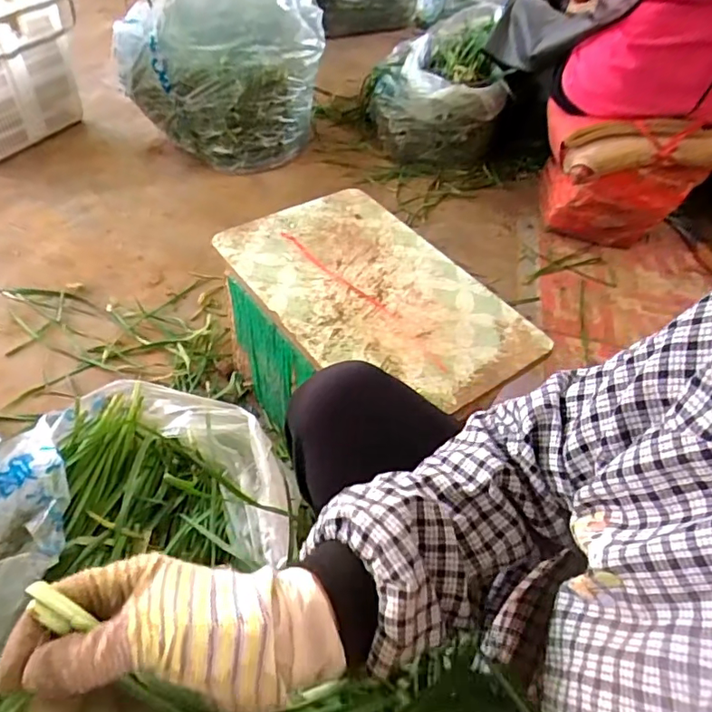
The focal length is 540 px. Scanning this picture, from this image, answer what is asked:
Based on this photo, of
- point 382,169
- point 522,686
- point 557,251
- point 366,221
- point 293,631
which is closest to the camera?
point 293,631

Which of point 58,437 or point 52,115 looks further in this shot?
point 52,115

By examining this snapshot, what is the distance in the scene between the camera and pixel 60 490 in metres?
0.613

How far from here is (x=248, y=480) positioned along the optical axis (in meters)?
0.716

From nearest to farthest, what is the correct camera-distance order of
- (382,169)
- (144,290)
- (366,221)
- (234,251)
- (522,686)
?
(522,686), (234,251), (366,221), (144,290), (382,169)

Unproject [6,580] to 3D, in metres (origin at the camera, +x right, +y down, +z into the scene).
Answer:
(-0.332, 0.213, 0.509)

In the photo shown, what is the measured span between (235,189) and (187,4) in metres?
0.509

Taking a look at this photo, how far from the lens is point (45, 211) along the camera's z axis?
149.3cm

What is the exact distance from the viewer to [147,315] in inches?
46.59

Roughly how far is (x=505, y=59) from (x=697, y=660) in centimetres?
178.9

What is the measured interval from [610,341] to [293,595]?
1126 mm

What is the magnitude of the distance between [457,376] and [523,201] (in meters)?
1.187

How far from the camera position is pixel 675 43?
1195 millimetres

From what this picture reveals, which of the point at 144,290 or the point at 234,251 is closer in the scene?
the point at 234,251

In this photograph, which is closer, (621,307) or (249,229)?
(249,229)

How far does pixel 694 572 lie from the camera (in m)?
0.224

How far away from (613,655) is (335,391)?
32.7 cm

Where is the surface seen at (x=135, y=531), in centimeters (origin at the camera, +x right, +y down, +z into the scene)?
(-26.3, 20.9, 63.9)

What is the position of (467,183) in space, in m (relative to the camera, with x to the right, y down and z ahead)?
(0.359, -0.554, 1.719)

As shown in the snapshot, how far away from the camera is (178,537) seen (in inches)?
25.22

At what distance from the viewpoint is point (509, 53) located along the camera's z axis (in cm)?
162.8

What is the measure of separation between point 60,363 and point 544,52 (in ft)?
4.551

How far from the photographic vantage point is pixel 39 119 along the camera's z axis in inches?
69.25
